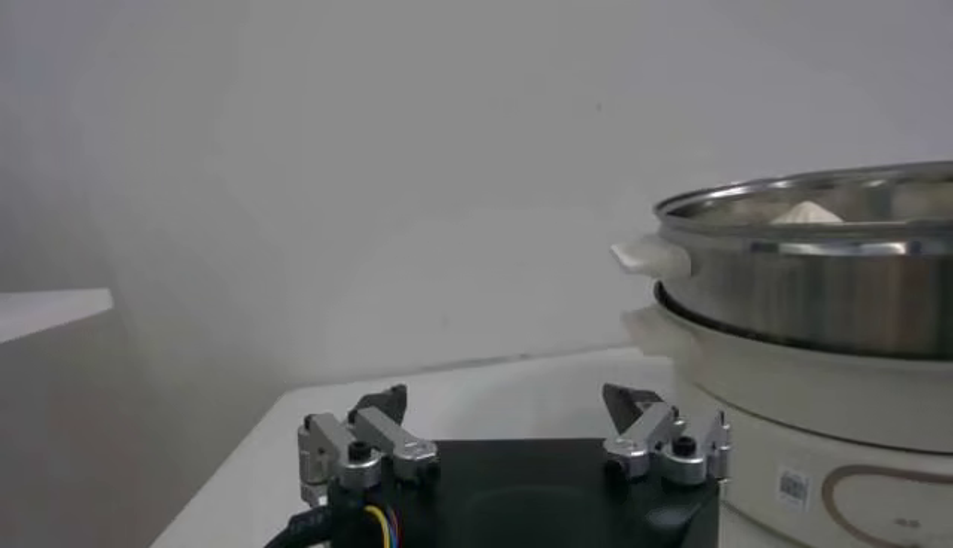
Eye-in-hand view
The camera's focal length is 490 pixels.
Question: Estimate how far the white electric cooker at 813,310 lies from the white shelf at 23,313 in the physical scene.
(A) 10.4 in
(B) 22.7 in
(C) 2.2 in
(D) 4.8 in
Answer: B

